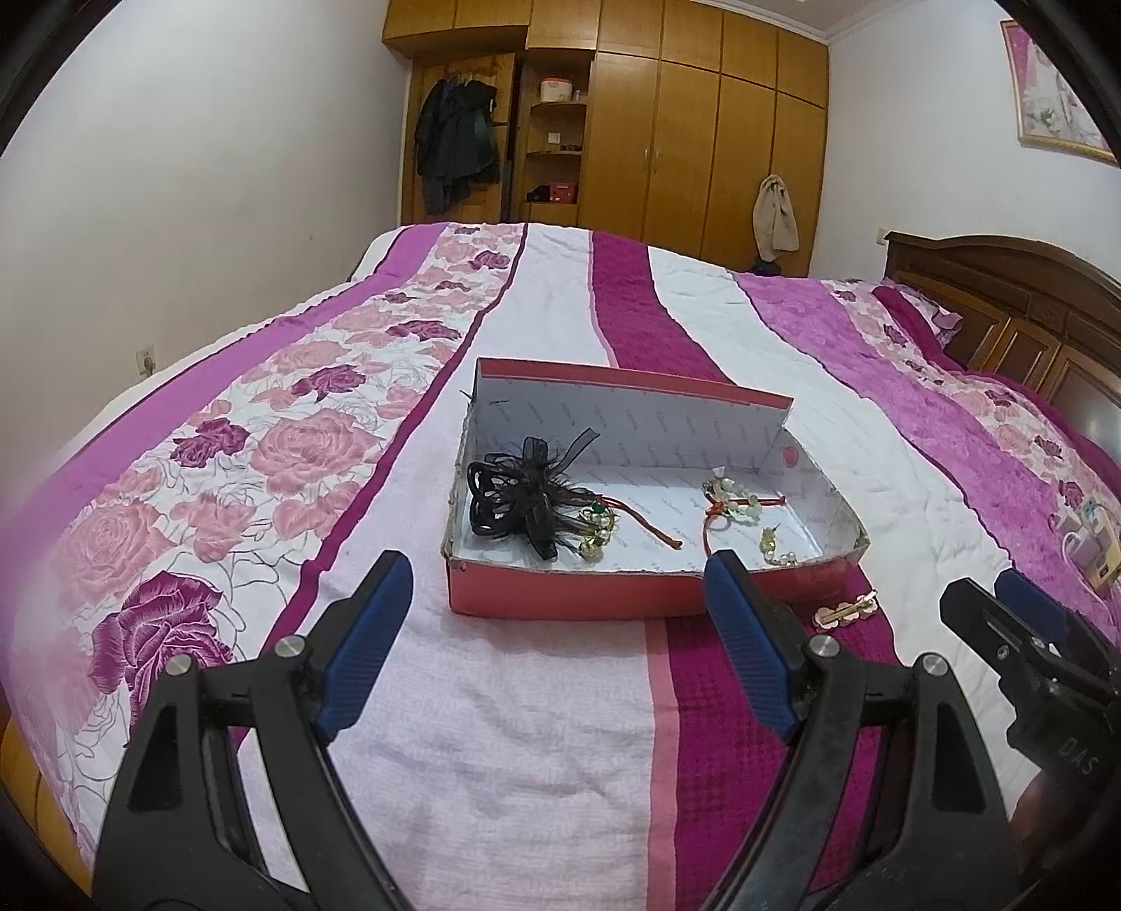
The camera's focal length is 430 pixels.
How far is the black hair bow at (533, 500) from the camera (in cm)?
28.0
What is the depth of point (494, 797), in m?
0.14
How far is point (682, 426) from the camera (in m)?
0.34
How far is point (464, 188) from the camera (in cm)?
254.9
